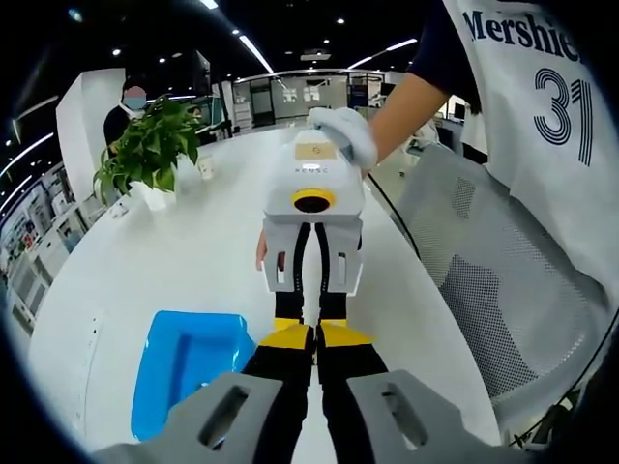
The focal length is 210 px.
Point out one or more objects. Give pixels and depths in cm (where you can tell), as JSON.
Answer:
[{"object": "jersey", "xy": [542, 105]}, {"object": "chair", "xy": [483, 279], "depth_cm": 21.0}]

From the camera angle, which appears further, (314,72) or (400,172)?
(314,72)

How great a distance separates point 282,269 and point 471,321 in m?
0.259

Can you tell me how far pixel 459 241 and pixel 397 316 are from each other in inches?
6.33

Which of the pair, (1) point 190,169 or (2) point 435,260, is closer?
(2) point 435,260

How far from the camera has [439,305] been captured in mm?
216

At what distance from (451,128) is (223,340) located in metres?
4.496

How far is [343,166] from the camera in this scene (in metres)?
0.119

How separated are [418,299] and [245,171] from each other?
2.170 feet

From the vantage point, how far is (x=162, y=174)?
1.391ft

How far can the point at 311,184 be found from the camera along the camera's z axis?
116 mm

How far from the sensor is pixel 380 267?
0.284m

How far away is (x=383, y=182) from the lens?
2.331m

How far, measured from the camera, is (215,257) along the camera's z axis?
12.85 inches

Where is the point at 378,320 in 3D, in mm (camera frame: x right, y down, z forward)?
(77, 103, 216)

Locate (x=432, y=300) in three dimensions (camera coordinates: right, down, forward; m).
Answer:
(0.157, 0.089, 0.225)

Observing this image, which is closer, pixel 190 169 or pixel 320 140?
pixel 320 140

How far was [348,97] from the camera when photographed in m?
5.029
